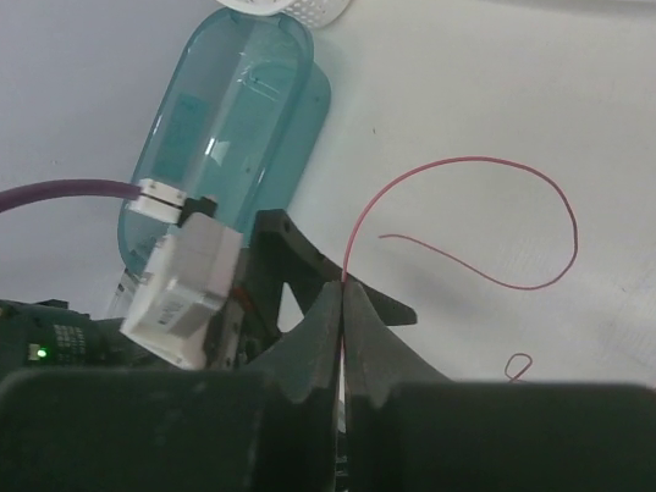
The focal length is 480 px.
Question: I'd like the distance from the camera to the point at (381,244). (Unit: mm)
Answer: 498 mm

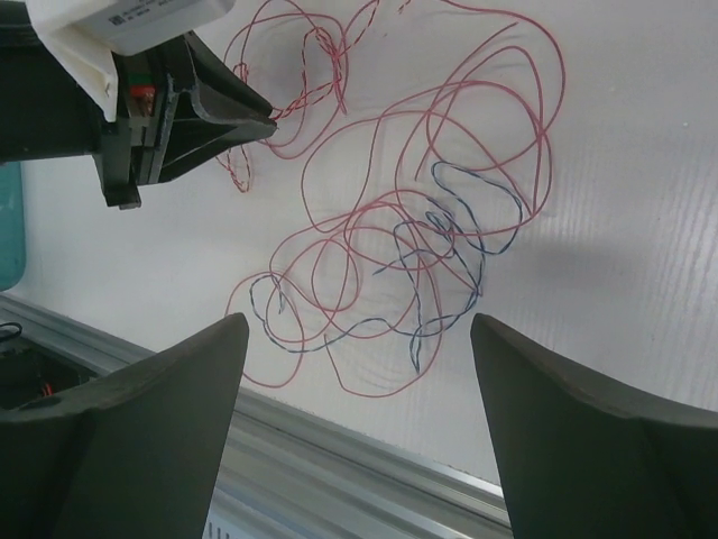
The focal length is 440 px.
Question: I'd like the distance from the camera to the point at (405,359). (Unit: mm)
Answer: 279 mm

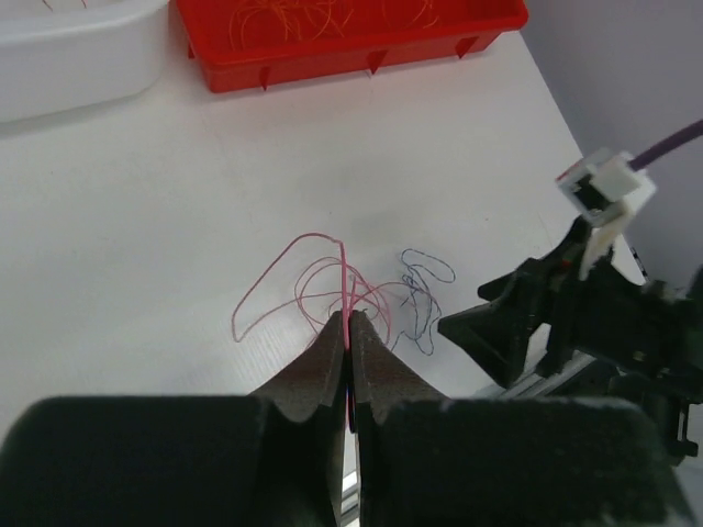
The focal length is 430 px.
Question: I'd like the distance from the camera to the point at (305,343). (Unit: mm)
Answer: 451 mm

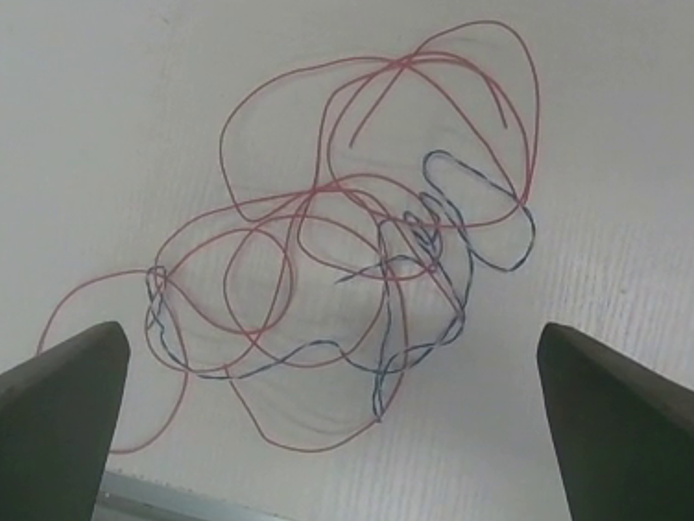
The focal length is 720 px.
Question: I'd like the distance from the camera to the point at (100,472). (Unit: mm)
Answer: 135 mm

